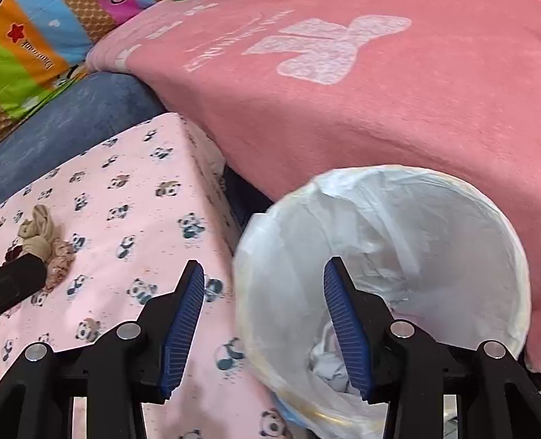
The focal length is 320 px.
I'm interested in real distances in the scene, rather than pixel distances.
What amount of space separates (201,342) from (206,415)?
63 millimetres

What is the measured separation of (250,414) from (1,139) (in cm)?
112.7

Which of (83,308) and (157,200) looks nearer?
(83,308)

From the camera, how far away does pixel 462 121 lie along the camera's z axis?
281mm

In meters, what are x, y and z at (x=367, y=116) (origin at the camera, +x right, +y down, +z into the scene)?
(0.105, -0.110, 0.326)

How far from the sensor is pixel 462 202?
0.269m

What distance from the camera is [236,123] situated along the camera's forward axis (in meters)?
0.515

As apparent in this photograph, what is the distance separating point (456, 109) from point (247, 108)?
290 millimetres

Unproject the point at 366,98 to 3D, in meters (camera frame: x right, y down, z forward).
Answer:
(0.110, -0.135, 0.338)

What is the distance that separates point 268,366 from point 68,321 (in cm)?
23.1

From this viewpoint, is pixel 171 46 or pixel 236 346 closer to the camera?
pixel 236 346

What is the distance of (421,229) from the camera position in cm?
33.4

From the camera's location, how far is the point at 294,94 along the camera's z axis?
1.269ft

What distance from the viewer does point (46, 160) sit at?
0.639m

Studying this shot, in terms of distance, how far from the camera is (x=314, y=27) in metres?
0.502

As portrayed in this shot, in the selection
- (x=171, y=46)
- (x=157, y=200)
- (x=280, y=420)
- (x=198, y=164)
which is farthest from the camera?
(x=171, y=46)

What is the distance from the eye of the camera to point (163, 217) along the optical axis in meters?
0.357

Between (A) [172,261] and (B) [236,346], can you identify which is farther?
(A) [172,261]

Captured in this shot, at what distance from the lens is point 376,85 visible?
1.148 feet

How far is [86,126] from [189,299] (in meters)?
0.776

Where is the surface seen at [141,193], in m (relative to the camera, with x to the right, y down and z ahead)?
(-0.167, -0.031, 0.396)

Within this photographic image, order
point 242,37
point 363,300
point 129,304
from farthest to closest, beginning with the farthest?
point 242,37 > point 129,304 > point 363,300

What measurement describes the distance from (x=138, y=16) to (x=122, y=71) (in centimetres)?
37.0
